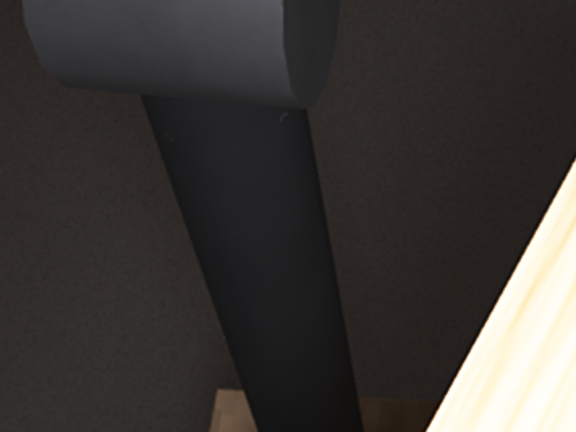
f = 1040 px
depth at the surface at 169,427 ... 1.9 metres
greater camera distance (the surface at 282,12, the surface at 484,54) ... The surface at 484,54
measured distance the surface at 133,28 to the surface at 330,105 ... 1.8 metres
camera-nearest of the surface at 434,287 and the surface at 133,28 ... The surface at 133,28
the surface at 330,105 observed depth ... 2.2 metres
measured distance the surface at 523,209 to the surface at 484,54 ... 0.4 metres
